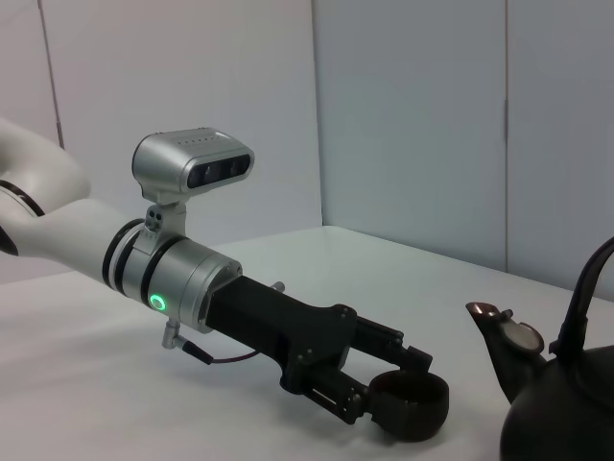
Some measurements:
Operator: how far away is the teacup from the camera in this shot
Robot: Estimated at 0.353 m.
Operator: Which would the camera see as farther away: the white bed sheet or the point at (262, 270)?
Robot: I don't see any white bed sheet in this image.
Operator: Need depth of the point at (585, 401) from the camera.
Robot: 0.237 m, roughly.
Operator: Tell me how far into the scene the point at (175, 382) sits, measured from the camera.
Robot: It's 0.462 m away.
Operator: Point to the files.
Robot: No files in view, so I can't say.
